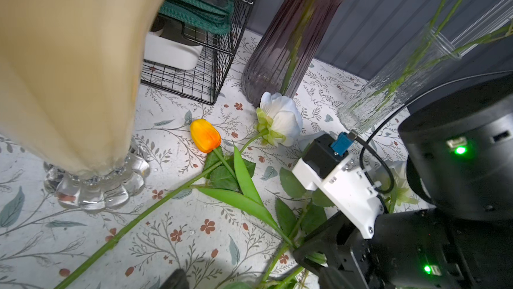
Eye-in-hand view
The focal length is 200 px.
Q: side-to-side offset of the orange bud flower at (206,137) from fingertips
A: 2.3 in to the left
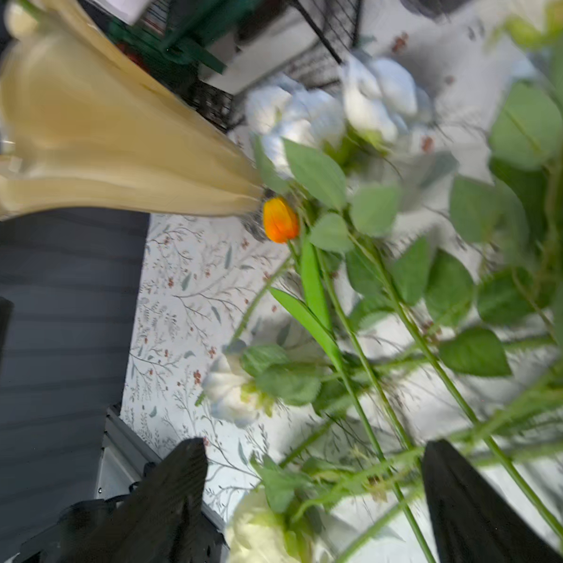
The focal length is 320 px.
Q: side-to-side offset of the big leaf at (473,354) from fingertips
A: 3.5 in to the right
